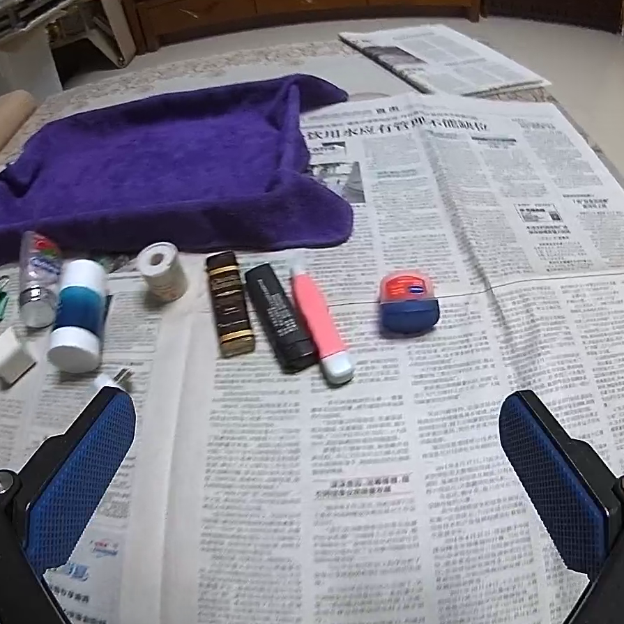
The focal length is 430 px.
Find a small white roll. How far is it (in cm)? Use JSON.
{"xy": [164, 271], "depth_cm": 26.8}
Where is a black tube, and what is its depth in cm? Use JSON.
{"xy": [282, 316], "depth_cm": 25.8}
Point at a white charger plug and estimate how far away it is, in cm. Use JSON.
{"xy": [11, 356], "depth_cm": 23.9}
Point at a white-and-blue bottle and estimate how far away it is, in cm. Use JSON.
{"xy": [79, 316], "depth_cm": 24.6}
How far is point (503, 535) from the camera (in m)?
0.168
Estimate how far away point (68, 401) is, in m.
0.238
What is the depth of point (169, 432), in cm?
22.3
